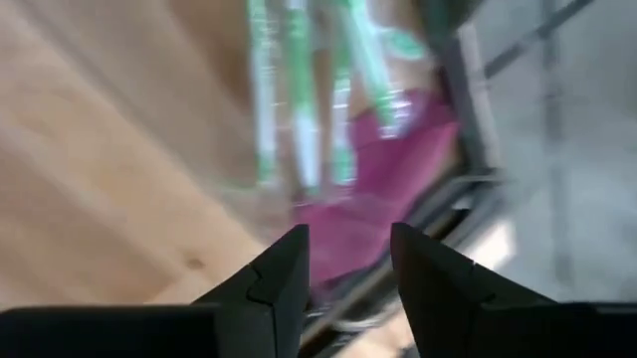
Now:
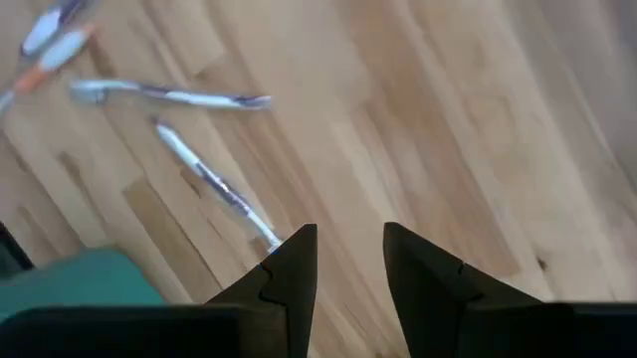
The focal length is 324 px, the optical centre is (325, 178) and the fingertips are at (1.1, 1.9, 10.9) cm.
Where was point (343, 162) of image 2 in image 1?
out of view
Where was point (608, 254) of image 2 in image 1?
[244, 235]
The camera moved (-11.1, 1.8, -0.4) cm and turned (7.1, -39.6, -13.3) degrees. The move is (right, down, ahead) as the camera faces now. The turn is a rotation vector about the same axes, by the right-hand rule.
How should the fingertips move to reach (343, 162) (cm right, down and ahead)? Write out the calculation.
In image 1: out of view, so can't triangulate
Estimated depth: about 24.6 cm
Right of the camera = (x - centre x) * depth / focal length = (343 - 325) * 24.6 / 324 = 1.4 cm
Down from the camera = (y - centre y) * depth / focal length = (162 - 178) * 24.6 / 324 = -1.2 cm
Offset = (right, down, depth) - fingertips = (1.4, -1.2, 24.6) - (1.1, 1.9, 10.9) = (0.3, -3.1, 13.7) cm
Would closing now pinch that exact spot? no
